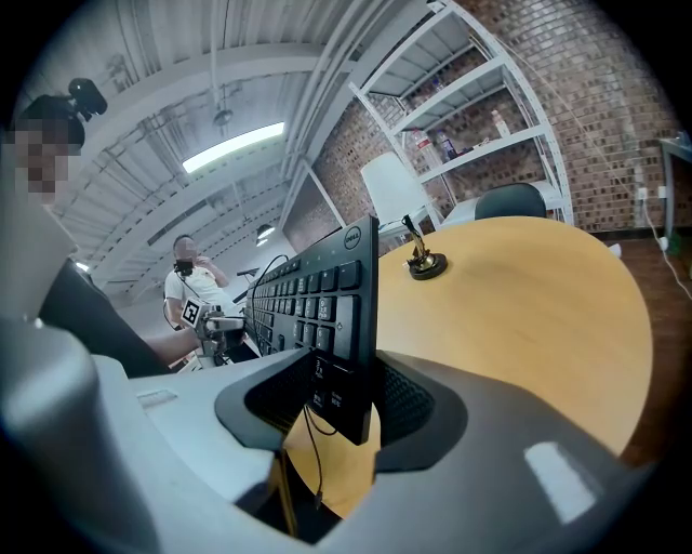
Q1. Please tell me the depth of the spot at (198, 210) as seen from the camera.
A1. Approx. 2521 mm.

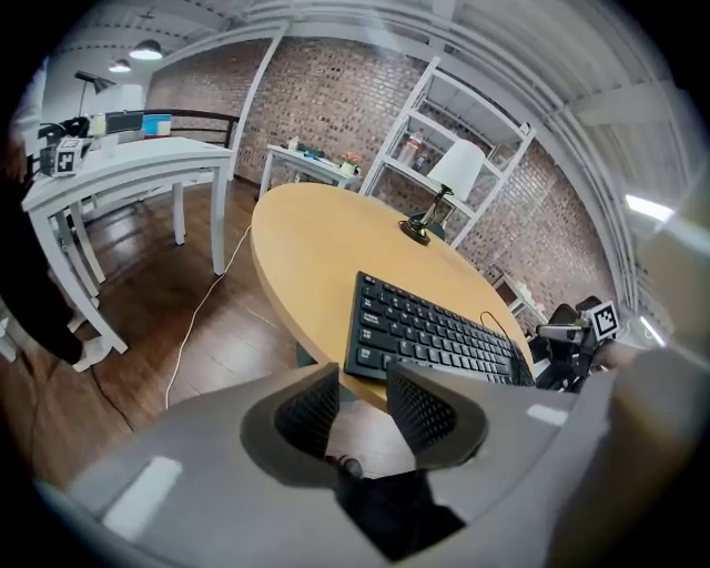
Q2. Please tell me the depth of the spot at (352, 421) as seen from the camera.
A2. Approx. 775 mm.

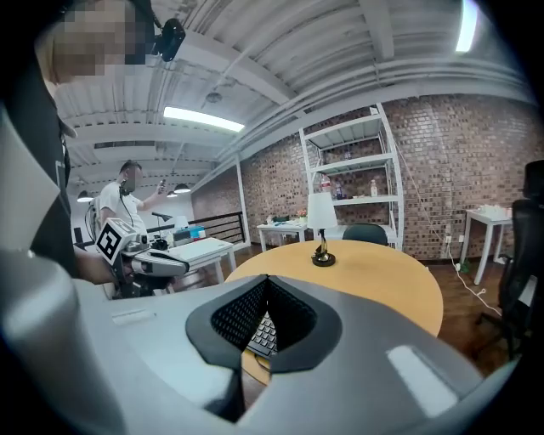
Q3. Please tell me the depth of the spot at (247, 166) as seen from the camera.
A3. Approx. 3331 mm.

